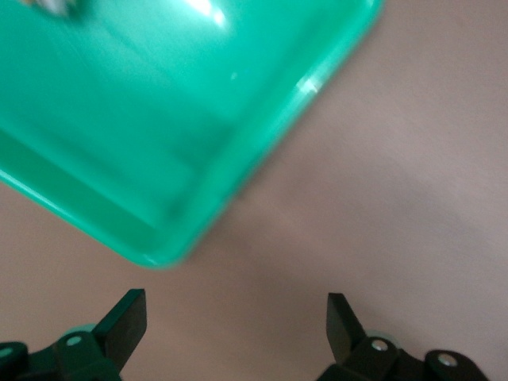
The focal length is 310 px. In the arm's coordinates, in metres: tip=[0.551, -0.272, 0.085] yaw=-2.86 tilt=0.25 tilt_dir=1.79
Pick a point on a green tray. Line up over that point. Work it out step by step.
Green tray: pixel (144, 107)
Where the gripper would land: (245, 233)
Offset right in the image ≈ -0.066 m
Offset up in the image ≈ 0.100 m
Image right, in the arm's axes = (cos(yaw), sin(yaw)) = (cos(-2.86), sin(-2.86)) = (-0.961, -0.278)
Image up, in the arm's axes = (-sin(yaw), cos(yaw)) = (0.278, -0.961)
Move = offset right * image right + offset up * image up = -0.066 * (-0.961, -0.278) + 0.100 * (0.278, -0.961) = (0.091, -0.078) m
New position = tip + move = (0.551, -0.272) + (0.091, -0.078) = (0.642, -0.350) m
Distance to move = sqrt(0.091^2 + (-0.078)^2) = 0.120 m
Lined up already (within 0.02 m)? 0.120 >= 0.02, so no
